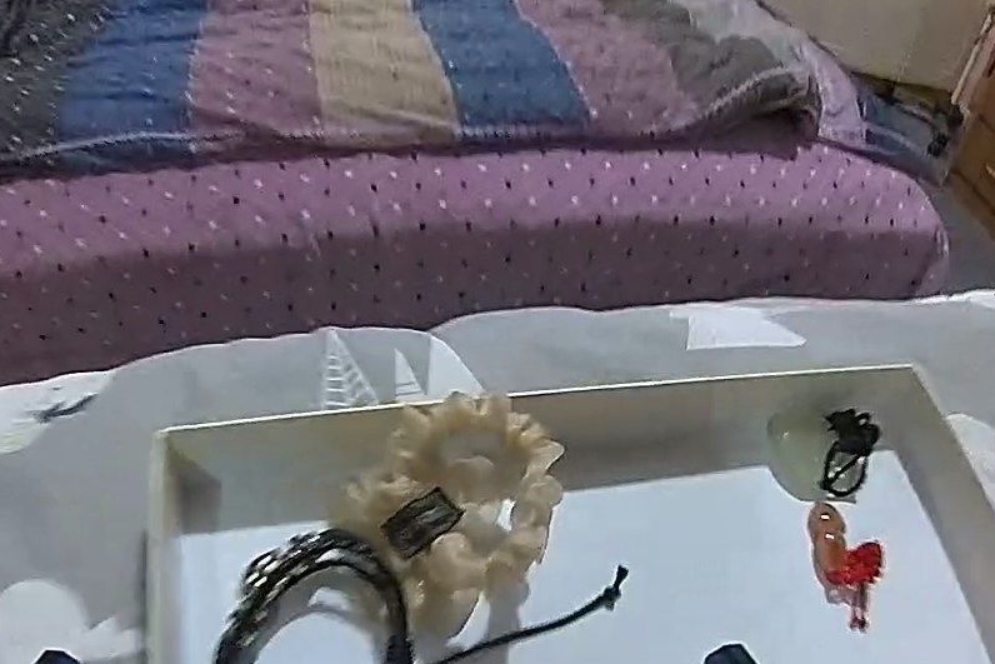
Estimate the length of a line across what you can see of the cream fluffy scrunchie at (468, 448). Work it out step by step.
Real size ≈ 6.6 cm
Edge pixels: (399, 424), (524, 578)
Size in pixels = √((524 − 399)² + (578 − 424)²) = 198 px
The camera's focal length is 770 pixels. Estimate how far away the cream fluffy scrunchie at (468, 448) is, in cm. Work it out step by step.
Distance = focal length × real size / size in pixels = 770 × 6.6 / 198 = 25.7 cm
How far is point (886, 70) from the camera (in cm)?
210.0
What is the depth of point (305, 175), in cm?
83.6
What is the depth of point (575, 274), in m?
0.903
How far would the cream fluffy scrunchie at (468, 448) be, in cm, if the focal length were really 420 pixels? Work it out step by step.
Distance = focal length × real size / size in pixels = 420 × 6.6 / 198 = 14.0 cm
